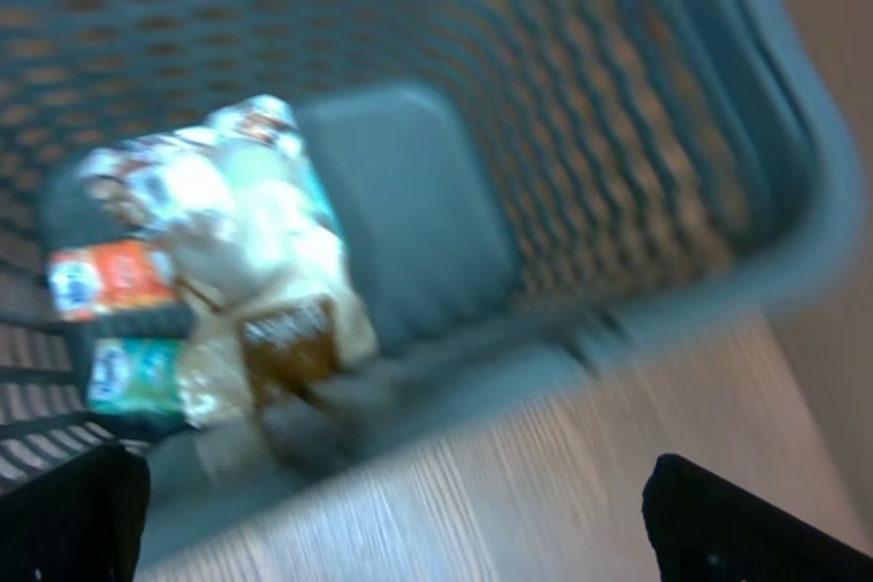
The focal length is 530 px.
If you kept only the pixel columns with index below width / 2, would the part of the grey basket at (586, 160) still be visible?
Answer: No.
If someone said the camera shows the orange packet at (110, 277) on the gripper's left, would you agree or disagree?
Answer: Agree.
